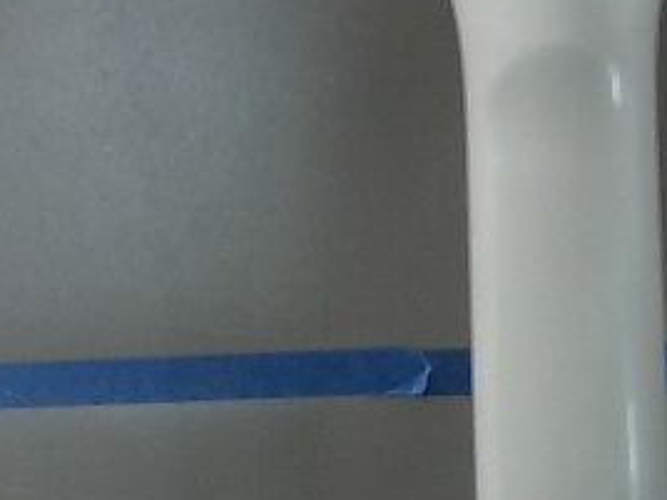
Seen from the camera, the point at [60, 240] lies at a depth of 23 cm.
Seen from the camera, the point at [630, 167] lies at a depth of 14 cm.
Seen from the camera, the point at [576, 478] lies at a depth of 14 cm.
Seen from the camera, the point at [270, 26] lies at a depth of 21 cm.
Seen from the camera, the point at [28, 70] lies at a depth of 22 cm.
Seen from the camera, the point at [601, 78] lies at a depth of 14 cm.
